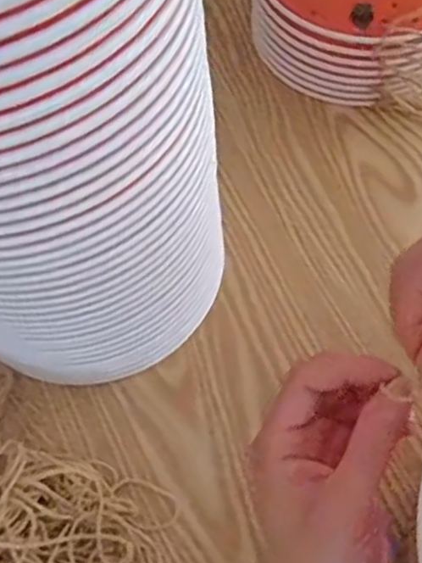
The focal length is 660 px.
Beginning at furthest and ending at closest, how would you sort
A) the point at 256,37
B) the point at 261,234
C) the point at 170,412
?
the point at 256,37
the point at 261,234
the point at 170,412

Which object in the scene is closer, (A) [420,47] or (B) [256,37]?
(A) [420,47]

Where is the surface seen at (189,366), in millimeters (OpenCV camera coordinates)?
(-11, 50, 399)

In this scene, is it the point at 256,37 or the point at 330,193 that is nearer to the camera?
the point at 330,193

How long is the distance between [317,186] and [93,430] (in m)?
0.213

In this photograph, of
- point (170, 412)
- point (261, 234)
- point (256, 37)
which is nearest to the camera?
point (170, 412)

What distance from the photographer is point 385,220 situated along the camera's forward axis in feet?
1.421

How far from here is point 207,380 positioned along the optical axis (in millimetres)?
396

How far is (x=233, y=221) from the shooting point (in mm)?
438

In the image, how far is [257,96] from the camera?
0.480 m

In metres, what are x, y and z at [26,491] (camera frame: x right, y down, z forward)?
(-0.091, 0.104, 0.348)

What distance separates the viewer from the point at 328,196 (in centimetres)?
44.2

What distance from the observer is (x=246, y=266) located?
0.423 metres

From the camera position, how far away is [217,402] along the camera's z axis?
0.390 meters

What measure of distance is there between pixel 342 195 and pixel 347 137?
49mm

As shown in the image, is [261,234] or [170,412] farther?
[261,234]

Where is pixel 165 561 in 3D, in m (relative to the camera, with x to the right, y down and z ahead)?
(-0.022, 0.143, 0.351)

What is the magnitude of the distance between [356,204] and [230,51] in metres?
0.163

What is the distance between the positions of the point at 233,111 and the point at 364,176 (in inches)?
4.23

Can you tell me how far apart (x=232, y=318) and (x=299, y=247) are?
0.066 m

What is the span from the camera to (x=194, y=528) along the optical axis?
0.358 meters

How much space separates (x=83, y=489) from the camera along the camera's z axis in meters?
0.362

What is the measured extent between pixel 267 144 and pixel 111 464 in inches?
9.26
